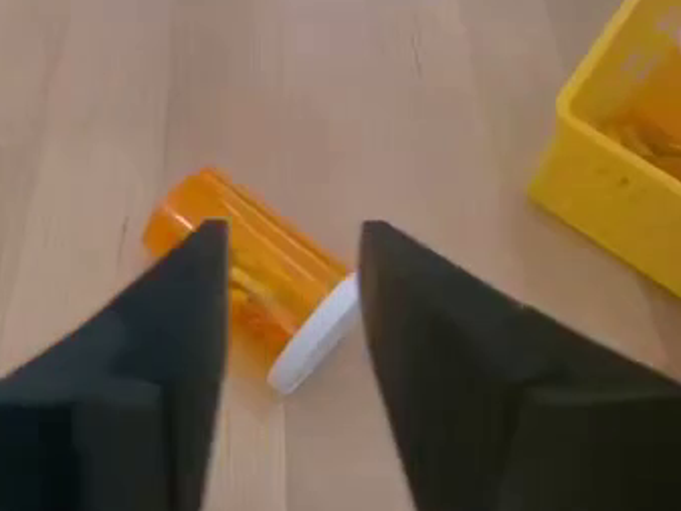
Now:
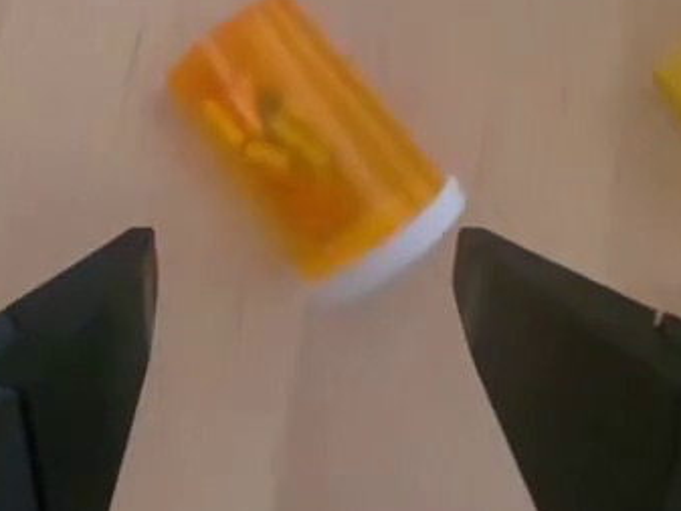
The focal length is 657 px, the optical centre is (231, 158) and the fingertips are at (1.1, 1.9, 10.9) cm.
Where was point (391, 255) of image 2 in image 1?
[315, 323]
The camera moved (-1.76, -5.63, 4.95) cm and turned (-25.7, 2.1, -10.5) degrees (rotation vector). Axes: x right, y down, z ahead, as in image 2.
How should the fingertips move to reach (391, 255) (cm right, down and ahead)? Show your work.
In image 1: (315, 323)
Lens distortion: small
Corrected for the turn = (315, 323) rotated by (25.7, -2.1, 10.5) degrees = (286, 35)
Parallax in y = 35 - 255 = -220 px
Pixels from centre = 35 - 158 = -123 px
Depth = (focal length * move down - pixels from centre * move ahead) / parallax = (657 * (-5.63) - (-123) * 4.95) / (-220) = (-3698.91 - (-608.85)) / (-220) = -3090.06 / (-220) = 14.0 cm
Right of the camera = (x - centre x) * depth / focal length = (391 - 231) * 14.0 / 657 = 3.4 cm
Down from the camera = (y - centre y) * depth / focal length = (255 - 158) * 14.0 / 657 = 2.1 cm
From the fingertips = (right, down, depth) - fingertips = (3.4, 2.1, 14.0) - (1.1, 1.9, 10.9) = (2.3, 0.2, 3.1) cm
Between the fingers? no
